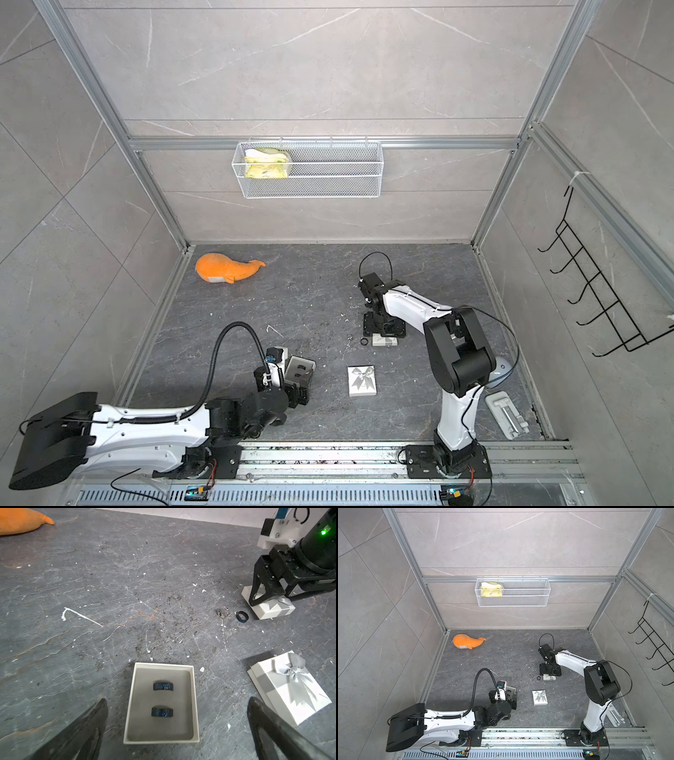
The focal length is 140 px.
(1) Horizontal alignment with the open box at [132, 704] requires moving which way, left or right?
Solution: Left
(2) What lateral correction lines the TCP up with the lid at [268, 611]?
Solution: 170 millimetres right
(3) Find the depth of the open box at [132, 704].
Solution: 170 millimetres
